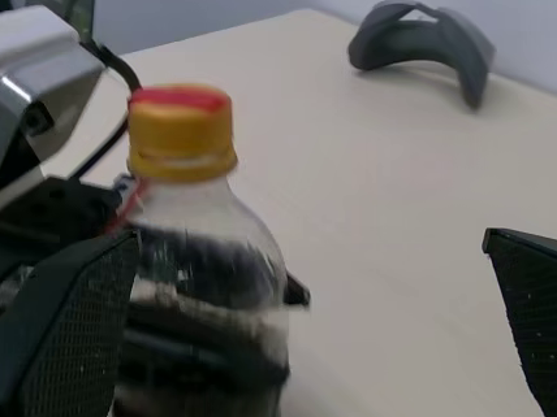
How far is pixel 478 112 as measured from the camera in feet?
1.845

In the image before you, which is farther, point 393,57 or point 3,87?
point 393,57

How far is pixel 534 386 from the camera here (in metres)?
0.088

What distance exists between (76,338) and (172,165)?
0.248 ft

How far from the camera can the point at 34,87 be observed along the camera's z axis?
0.133 meters

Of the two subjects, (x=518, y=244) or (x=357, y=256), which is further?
(x=357, y=256)

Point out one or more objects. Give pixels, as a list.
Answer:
- yellow-and-red cap (181,129)
- little dark drink (198,404)

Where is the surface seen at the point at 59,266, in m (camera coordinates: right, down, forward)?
(-0.034, 0.009, 0.077)

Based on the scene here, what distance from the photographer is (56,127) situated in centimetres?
15.3

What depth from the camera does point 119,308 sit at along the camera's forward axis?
3.56 inches

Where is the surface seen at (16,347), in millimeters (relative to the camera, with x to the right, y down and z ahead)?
(-32, 17, 62)

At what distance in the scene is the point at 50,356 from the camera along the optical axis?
64mm

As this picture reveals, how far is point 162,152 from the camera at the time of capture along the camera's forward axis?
0.140 m

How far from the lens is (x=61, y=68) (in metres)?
0.143

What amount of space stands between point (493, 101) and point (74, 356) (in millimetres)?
594

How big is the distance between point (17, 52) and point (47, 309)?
97mm

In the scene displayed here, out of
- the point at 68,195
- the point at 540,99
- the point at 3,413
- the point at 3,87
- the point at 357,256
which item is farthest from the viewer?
the point at 540,99

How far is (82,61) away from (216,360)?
9.6cm
